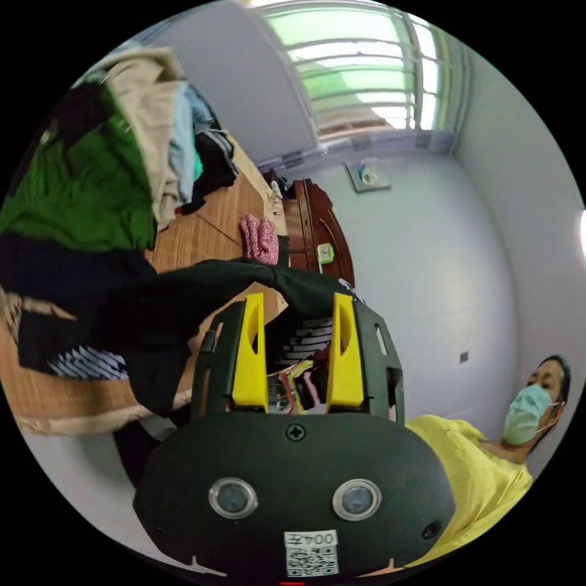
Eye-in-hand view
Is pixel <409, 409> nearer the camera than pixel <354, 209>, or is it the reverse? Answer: pixel <409, 409>
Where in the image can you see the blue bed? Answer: no blue bed in view
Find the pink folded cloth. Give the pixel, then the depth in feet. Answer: <260, 238>, 3ft
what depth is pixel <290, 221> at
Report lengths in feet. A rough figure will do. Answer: 5
